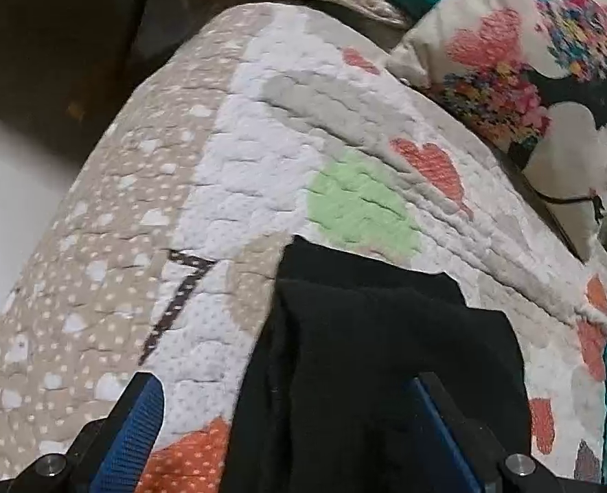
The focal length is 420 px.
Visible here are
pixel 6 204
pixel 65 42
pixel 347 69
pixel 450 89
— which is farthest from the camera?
pixel 65 42

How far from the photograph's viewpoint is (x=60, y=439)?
5.75 inches

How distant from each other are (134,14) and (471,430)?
2.053ft

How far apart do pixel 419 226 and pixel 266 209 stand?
0.133 meters

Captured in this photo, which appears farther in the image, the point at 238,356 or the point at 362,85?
the point at 362,85

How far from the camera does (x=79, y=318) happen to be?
180 millimetres

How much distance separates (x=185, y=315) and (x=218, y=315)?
0.051 feet

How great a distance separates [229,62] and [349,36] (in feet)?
0.536

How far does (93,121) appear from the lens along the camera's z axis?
54.4 cm

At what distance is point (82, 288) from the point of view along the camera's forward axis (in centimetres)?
18.9

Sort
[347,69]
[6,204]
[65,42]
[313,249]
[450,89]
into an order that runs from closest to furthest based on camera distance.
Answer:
[313,249]
[347,69]
[450,89]
[6,204]
[65,42]

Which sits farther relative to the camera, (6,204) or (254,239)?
(6,204)

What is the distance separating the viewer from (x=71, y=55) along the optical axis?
61.7cm

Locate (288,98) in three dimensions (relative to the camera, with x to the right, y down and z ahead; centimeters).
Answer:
(-1.1, -10.9, 29.7)

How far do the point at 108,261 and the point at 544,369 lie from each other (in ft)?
1.269

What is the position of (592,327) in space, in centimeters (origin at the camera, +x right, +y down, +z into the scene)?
(36.3, 9.5, 43.3)

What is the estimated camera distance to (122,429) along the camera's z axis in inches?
3.20

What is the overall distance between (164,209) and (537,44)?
403mm

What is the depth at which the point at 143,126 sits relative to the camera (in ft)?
0.855

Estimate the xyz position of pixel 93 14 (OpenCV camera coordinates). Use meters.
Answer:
(-0.418, -0.477, 0.685)

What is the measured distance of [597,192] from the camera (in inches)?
16.97

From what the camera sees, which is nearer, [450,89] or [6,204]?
[450,89]

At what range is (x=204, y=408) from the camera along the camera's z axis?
0.174 meters
